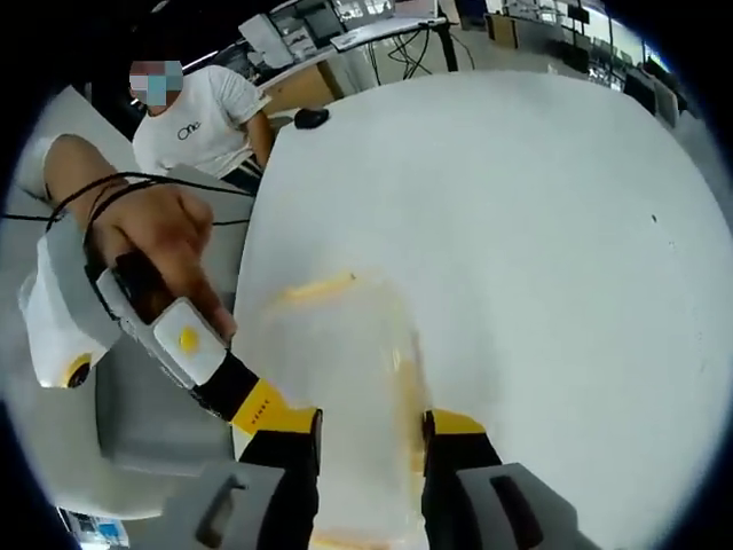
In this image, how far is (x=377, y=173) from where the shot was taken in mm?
280

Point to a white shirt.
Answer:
[201, 114]

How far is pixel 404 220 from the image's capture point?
239 millimetres

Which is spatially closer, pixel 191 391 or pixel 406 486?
pixel 191 391

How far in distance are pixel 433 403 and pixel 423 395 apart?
0.011 metres

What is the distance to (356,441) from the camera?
176 millimetres

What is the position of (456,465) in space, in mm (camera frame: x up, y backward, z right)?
(-55, -59, 28)

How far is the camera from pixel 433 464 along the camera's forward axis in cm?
6.8

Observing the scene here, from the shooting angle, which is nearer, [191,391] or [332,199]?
[191,391]

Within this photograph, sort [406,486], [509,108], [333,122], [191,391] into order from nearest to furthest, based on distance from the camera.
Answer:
[191,391] → [406,486] → [509,108] → [333,122]

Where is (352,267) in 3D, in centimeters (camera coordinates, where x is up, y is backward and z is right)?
(2.6, -24.0, -1.6)

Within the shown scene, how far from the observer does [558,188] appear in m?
0.189

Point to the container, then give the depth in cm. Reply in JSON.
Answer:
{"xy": [344, 378], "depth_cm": 20.1}

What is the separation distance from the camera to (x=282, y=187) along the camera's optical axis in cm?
34.7

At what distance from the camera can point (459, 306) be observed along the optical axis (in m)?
0.190

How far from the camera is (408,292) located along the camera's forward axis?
0.210 meters

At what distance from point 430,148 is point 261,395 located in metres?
0.322

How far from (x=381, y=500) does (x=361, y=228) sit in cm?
26.7

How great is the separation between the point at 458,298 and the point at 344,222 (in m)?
0.153
